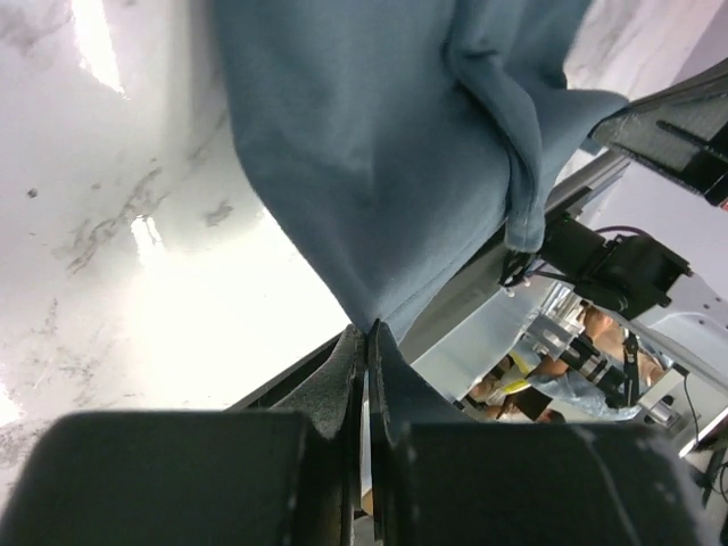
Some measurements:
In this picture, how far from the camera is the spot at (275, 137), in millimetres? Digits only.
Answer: 150
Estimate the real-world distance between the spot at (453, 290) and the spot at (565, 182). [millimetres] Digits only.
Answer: 217
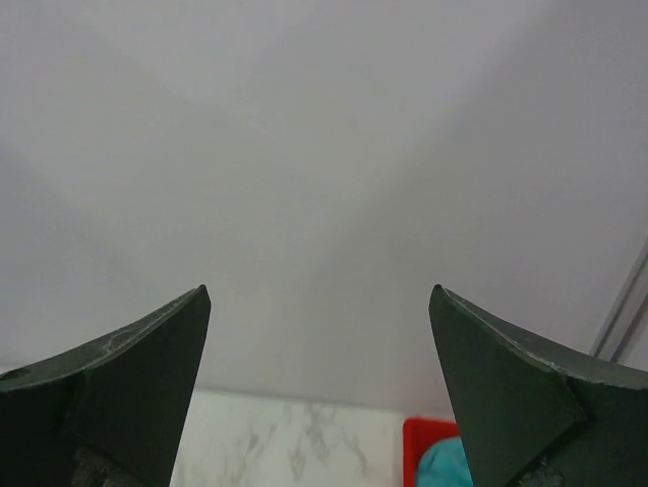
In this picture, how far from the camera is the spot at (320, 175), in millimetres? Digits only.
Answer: 489
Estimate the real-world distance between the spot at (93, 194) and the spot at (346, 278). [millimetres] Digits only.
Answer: 369
